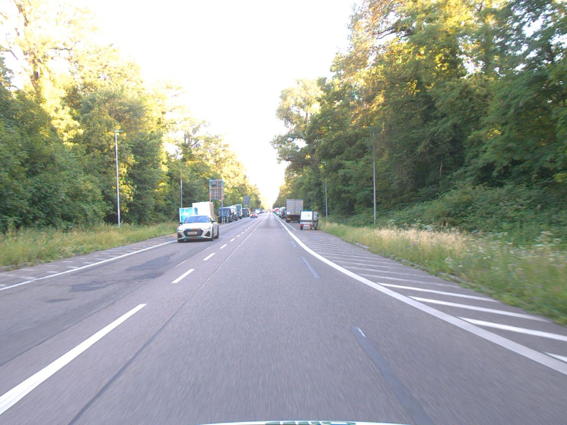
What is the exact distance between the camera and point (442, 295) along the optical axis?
10.7 m

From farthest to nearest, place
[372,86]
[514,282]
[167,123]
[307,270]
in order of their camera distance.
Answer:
[167,123] > [372,86] > [307,270] > [514,282]

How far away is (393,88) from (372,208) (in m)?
11.4

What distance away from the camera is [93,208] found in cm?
4055

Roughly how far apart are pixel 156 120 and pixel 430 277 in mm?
56831

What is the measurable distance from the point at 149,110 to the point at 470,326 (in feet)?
200

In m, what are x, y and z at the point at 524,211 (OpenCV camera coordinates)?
(9.58, -0.04, 22.82)

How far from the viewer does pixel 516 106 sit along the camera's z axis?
84.9ft

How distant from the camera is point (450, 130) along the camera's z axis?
131ft

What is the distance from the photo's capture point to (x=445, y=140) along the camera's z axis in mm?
42215

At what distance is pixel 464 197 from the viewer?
28.0 m

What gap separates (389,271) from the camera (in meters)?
14.9

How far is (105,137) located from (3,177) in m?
30.8

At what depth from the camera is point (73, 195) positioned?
1576 inches

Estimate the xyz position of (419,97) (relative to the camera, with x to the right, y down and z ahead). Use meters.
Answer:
(10.61, -8.62, 44.83)

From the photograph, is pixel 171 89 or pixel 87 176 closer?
pixel 87 176

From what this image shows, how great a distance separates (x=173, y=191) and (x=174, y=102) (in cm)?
1247

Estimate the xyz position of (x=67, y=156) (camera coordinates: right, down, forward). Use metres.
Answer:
(-15.48, -3.88, 40.98)

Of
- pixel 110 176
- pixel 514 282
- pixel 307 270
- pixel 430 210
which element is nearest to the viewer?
pixel 514 282

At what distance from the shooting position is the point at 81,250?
25.5 m

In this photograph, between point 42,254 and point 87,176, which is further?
point 87,176

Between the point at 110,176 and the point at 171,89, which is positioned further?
the point at 171,89

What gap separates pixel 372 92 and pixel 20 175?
2679cm
